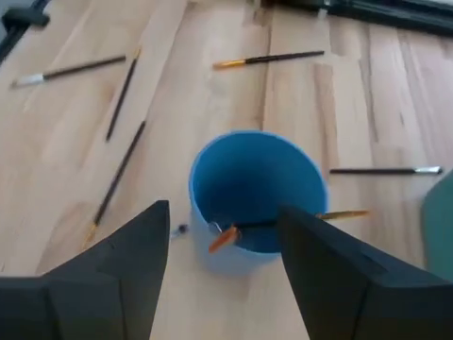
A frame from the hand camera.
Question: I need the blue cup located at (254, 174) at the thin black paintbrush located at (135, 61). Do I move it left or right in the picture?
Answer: left

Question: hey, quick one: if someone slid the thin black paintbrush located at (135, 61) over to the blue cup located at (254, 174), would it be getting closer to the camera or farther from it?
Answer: closer

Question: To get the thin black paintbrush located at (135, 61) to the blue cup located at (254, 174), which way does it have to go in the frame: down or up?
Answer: down

